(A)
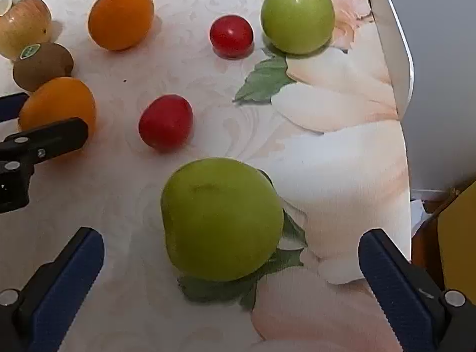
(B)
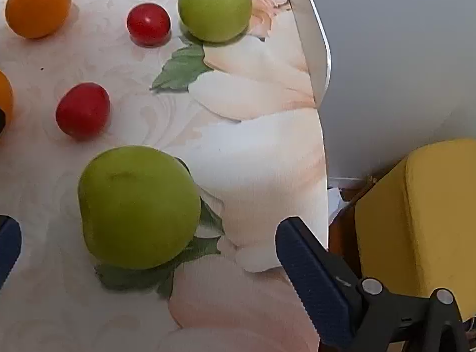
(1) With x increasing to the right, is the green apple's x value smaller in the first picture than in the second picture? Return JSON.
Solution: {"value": "no"}
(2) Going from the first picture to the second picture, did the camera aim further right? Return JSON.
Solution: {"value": "yes"}
